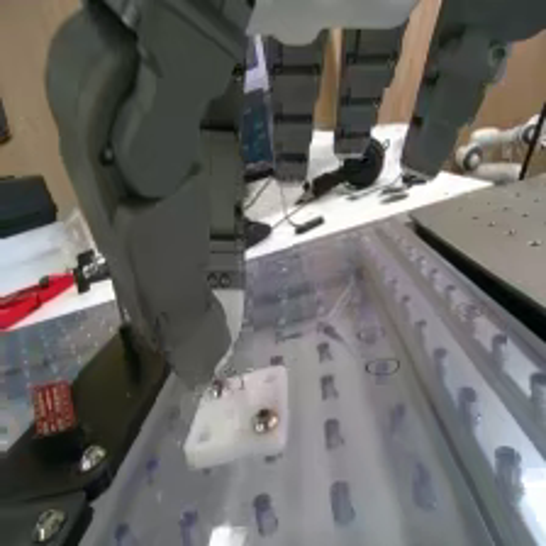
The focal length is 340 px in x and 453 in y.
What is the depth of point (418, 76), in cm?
221.6
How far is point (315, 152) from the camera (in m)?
1.00
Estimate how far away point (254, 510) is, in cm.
10.7
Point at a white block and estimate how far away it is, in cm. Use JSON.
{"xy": [232, 437], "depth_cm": 12.7}
